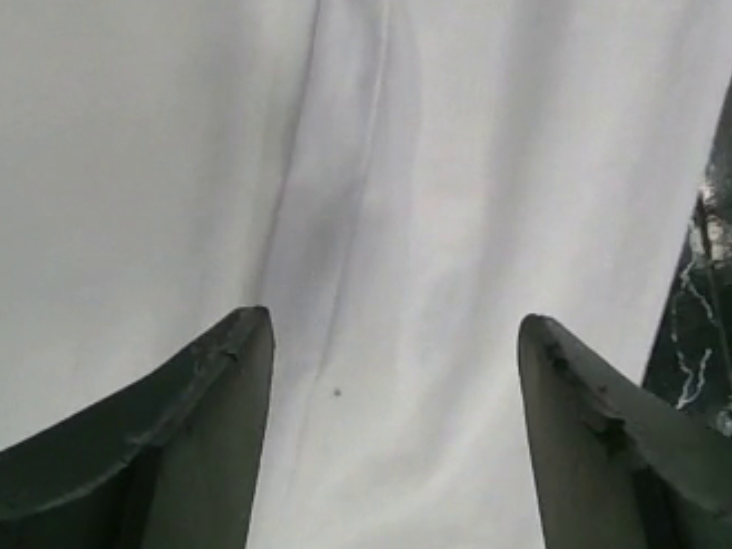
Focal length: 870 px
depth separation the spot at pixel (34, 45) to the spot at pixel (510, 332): 4.1 cm
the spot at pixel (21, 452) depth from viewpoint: 8.7 cm
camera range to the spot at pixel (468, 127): 22.7 cm
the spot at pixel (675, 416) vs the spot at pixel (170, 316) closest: the spot at pixel (675, 416)
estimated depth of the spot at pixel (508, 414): 25.1 cm
